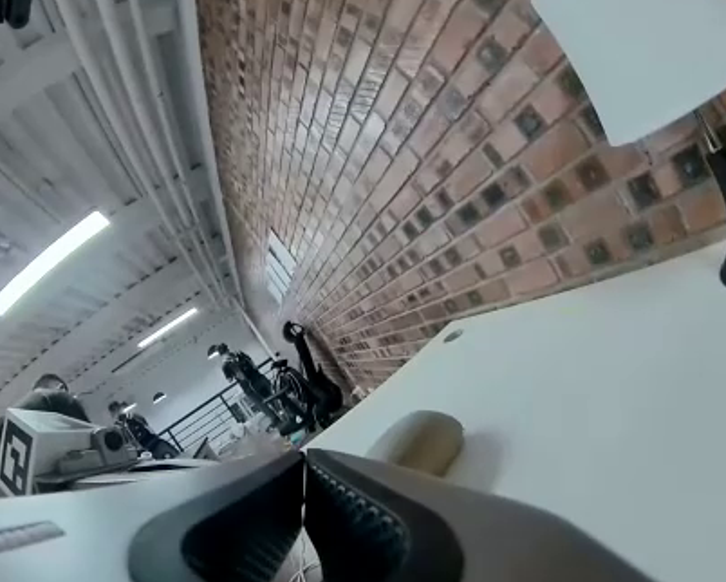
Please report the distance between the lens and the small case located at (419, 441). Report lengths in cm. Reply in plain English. Its depth is about 28.4 cm.
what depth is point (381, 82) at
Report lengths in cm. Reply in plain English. About 54.3 cm.
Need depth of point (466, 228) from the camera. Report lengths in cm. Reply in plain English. Close to 61.6 cm.
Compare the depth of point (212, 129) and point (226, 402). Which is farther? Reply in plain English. The farther one is point (226, 402).
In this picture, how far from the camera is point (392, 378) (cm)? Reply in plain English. 68.8 cm.
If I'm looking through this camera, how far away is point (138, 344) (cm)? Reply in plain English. The depth is 307.2 cm.
